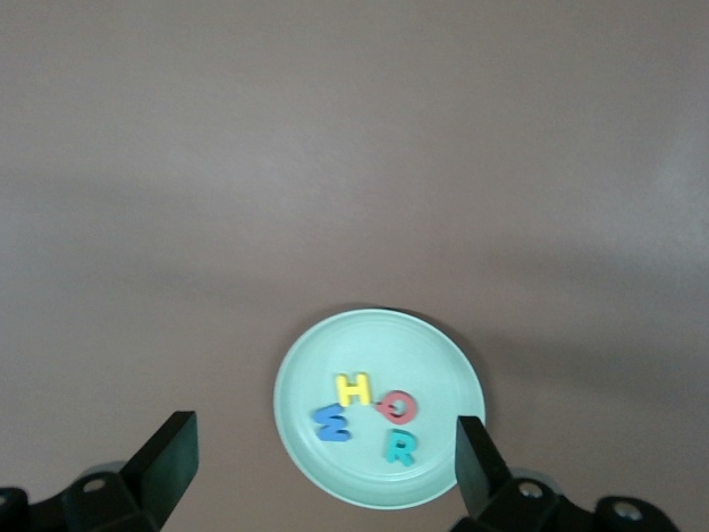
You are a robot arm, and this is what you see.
Between pixel (356, 471) and pixel (565, 51), the more distant from the lens is pixel (356, 471).
For pixel (525, 297) versus pixel (494, 479), closer to the camera is pixel (494, 479).
Pixel (363, 196) lies at roughly 420 mm from the camera.
In camera coordinates, pixel (430, 504) has a depth of 443 mm.
